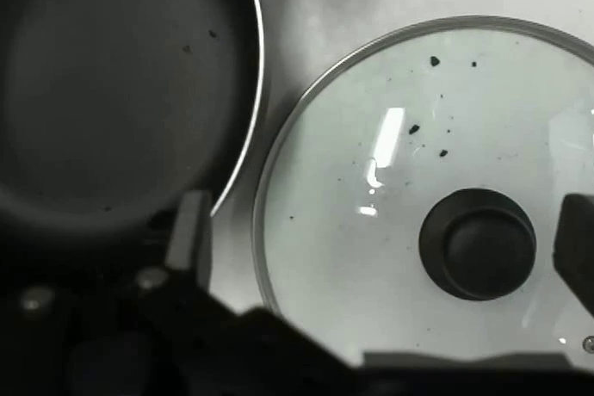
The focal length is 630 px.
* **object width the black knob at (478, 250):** 6.3 cm
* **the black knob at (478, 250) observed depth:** 35.1 cm
